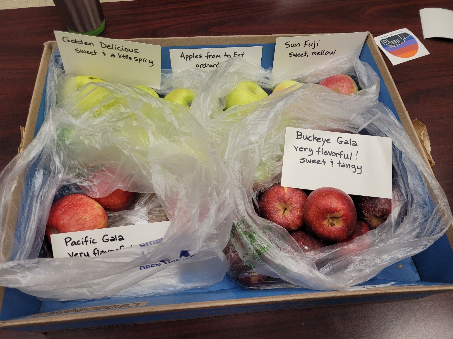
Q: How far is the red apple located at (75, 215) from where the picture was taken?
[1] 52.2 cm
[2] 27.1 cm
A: [1] 52.2 cm
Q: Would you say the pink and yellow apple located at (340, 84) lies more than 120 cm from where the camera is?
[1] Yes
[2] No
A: [2] No
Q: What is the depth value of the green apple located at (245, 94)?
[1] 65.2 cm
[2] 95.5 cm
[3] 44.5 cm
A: [1] 65.2 cm
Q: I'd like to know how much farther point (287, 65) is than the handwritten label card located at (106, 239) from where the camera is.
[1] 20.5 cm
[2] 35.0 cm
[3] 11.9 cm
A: [1] 20.5 cm
